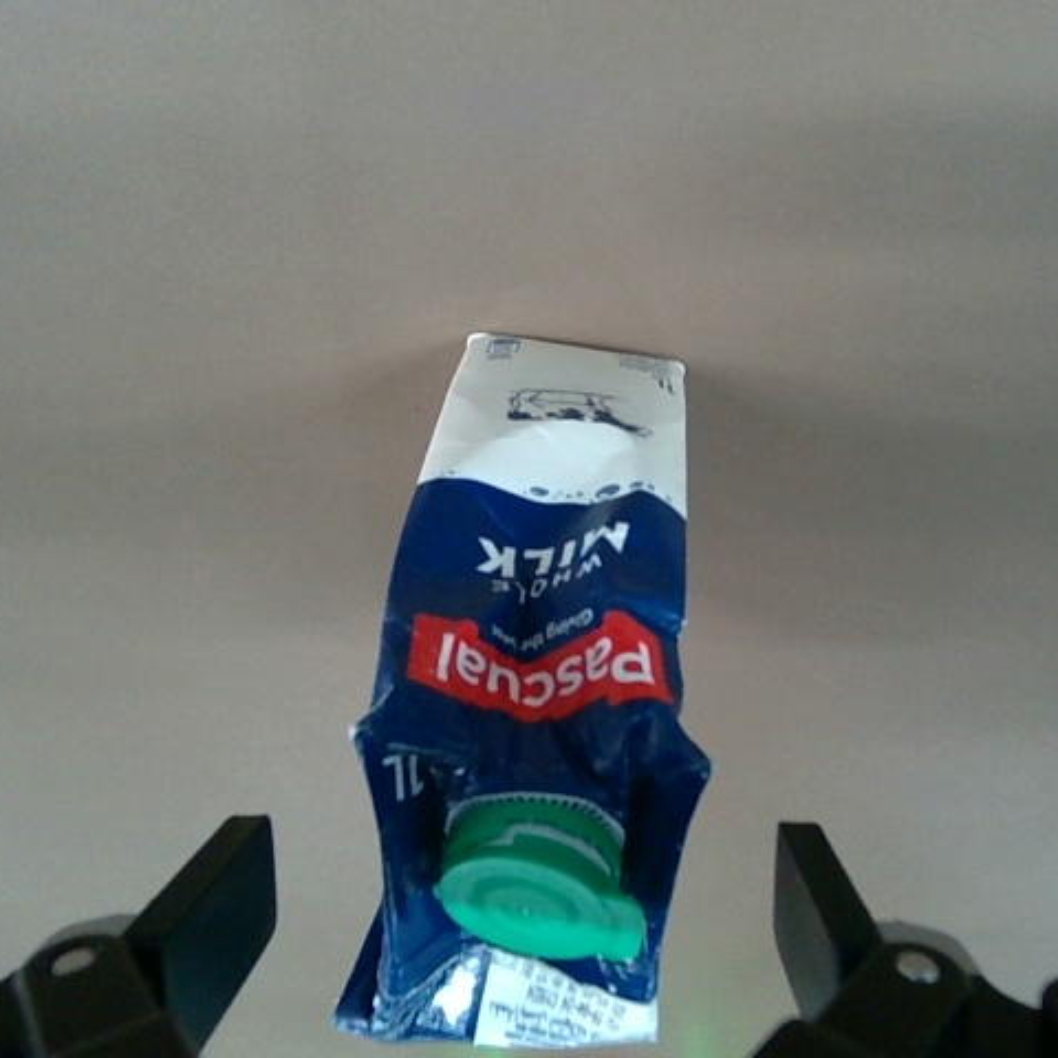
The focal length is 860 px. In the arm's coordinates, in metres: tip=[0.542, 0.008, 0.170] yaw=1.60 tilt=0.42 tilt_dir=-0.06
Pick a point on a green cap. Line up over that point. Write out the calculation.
Green cap: pixel (532, 860)
Spot straight below the gripper: (533, 842)
Gap right in the image ≈ 0.003 m
Gap up in the image ≈ 0.025 m, ignoring height (the point only appears below the landing spot because of the viewpoint)
Image right, in the arm's axes = (cos(yaw), sin(yaw)) = (cos(1.60), sin(1.60)) = (-0.029, 1.000)
Image up, in the arm's axes = (-sin(yaw), cos(yaw)) = (-1.000, -0.029)
Move = gap right × image right + gap up × image up = 0.003 × (-0.029, 1.000) + 0.025 × (-1.000, -0.029) = (-0.025, 0.002) m
Goal = tip + move = (0.542, 0.008) + (-0.025, 0.002) = (0.517, 0.010) m
Length of the move = √((-0.025)² + 0.002²) = 0.025 m
Lined up to begin with (within 0.02 m)? 0.025 ≥ 0.02, so no
